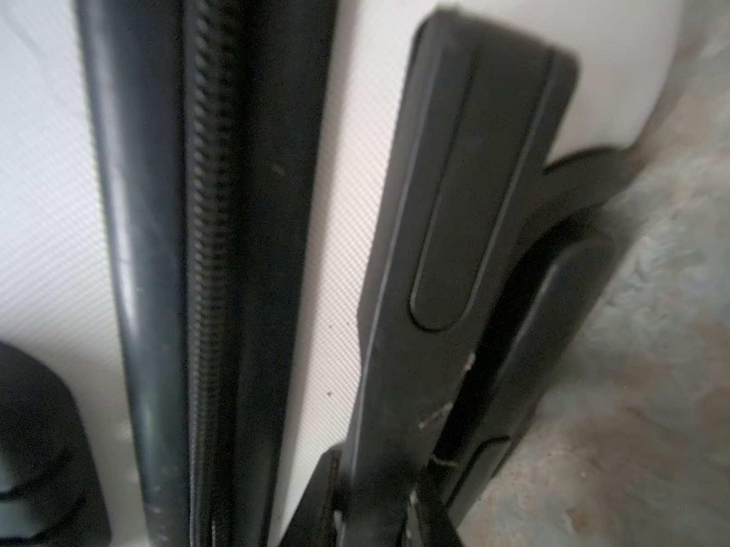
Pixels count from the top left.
Question: Judging from the image, how far is the spot at (19,342) from the spot at (713,452), in inches? Reply in plain English.
Answer: Measured in 3D, the distance from the spot at (19,342) to the spot at (713,452) is 5.8 inches.

Question: Depth estimate for the spot at (666,521), please. Give it in inches. Reply in plain English.
Answer: The estimated depth of the spot at (666,521) from the camera is 2.7 inches.

Question: For my depth test, please say which of the spot at (713,452) and the spot at (634,219) is the farther object. Reply in plain English.
Answer: In this photo, of the spot at (713,452) and the spot at (634,219), the more distant one is the spot at (634,219).

Question: From this vantage point, how far off is the spot at (106,407), in inches? Reply in plain English.
Answer: The estimated depth of the spot at (106,407) from the camera is 2.8 inches.

